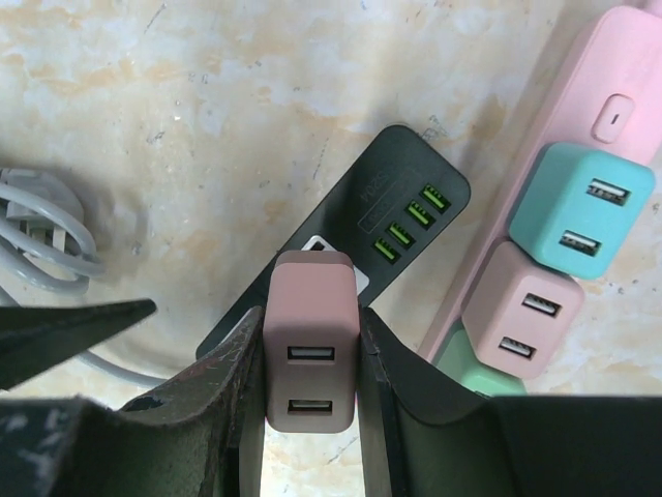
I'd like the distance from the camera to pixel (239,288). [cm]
It's about 25.0 cm away.

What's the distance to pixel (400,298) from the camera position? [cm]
23.8 cm, roughly.

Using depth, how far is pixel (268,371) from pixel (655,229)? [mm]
Around 197 mm, point to point.

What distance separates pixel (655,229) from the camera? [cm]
I'd estimate 21.1 cm.

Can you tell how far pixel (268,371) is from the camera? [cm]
I'd say 12.4 cm.

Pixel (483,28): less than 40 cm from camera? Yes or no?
yes

